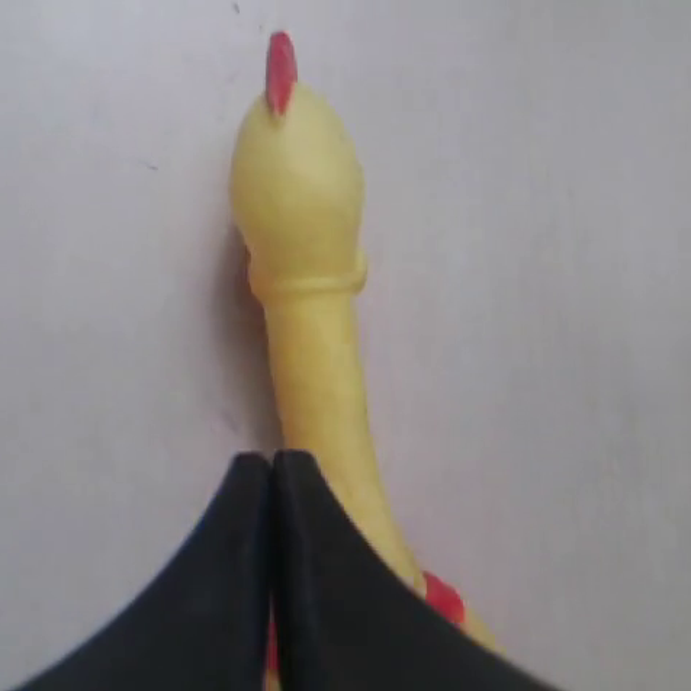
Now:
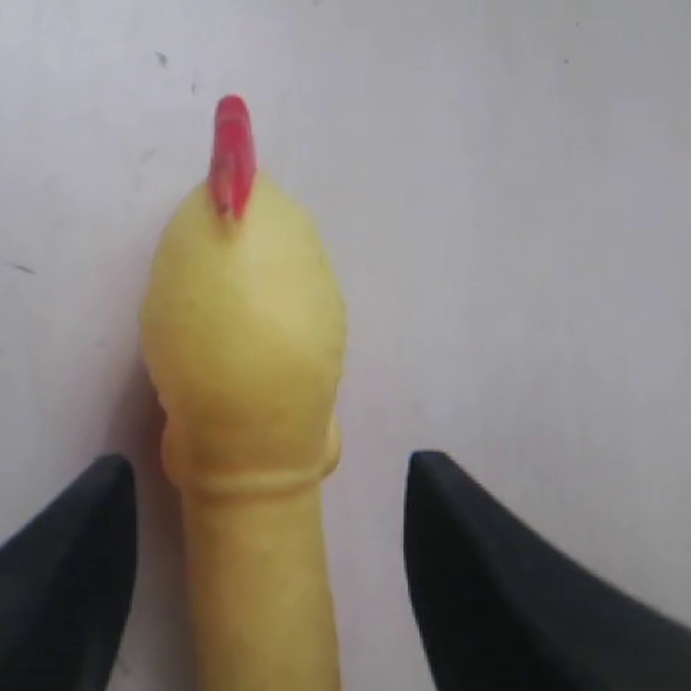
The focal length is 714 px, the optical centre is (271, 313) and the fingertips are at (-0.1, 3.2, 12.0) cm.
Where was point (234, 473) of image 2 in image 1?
[291, 279]
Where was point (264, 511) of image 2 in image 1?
[313, 303]
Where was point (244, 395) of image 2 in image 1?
[293, 227]
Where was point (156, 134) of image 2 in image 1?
[233, 65]
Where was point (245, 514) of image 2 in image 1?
[301, 305]
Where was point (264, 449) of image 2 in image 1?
[309, 263]
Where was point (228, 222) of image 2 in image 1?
[276, 116]
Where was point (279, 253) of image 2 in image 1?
[310, 134]
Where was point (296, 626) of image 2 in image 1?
[335, 371]
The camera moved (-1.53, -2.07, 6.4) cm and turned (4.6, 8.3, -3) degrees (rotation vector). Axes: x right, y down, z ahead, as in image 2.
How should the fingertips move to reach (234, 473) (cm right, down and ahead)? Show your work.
In image 1: (291, 279)
Lens distortion: small
With the camera's turn undone = (291, 279) rotated by (-4.6, -8.3, 3) degrees = (187, 335)
Disparity in y = 335 − 473 = -138 px
Pixels from centre = 335 − 313 = 22 px
Depth = (focal length × move down − pixels from centre × move ahead) ÷ disparity = (714 × (-2.07) − 22 × 6.4) ÷ (-138) = (-1477.98 − 140.8) ÷ (-138) = -1618.78 ÷ (-138) = 11.7 cm
Right of the camera = (x − centre x) × depth ÷ focal length = (234 − 271) × 11.7 ÷ 714 = -0.6 cm
Down from the camera = (y − centre y) × depth ÷ focal length = (473 − 313) × 11.7 ÷ 714 = 2.6 cm
Offset = (right, down, depth) − fingertips = (-0.6, 2.6, 11.7) − (-0.1, 3.2, 12.0) = (-0.5, -0.6, -0.3) cm
Between the fingers? yes
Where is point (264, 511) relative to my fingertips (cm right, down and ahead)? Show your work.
In image 1: (313, 303)
Lens distortion: small
With the camera's turn undone = (313, 303) rotated by (-4.6, -8.3, 3) degrees = (208, 360)
Disparity in y = 360 − 511 = -151 px
Pixels from centre = 360 − 313 = 47 px
Depth = (focal length × move down − pixels from centre × move ahead) ÷ disparity = (714 × (-2.07) − 47 × 6.4) ÷ (-151) = (-1477.98 − 300.8) ÷ (-151) = -1778.78 ÷ (-151) = 11.8 cm
Right of the camera = (x − centre x) × depth ÷ focal length = (264 − 271) × 11.8 ÷ 714 = -0.1 cm
Down from the camera = (y − centre y) × depth ÷ focal length = (511 − 313) × 11.8 ÷ 714 = 3.3 cm
Offset = (right, down, depth) − fingertips = (-0.1, 3.3, 11.8) − (-0.1, 3.2, 12.0) = (0.0, 0.1, -0.2) cm
Between the fingers? yes
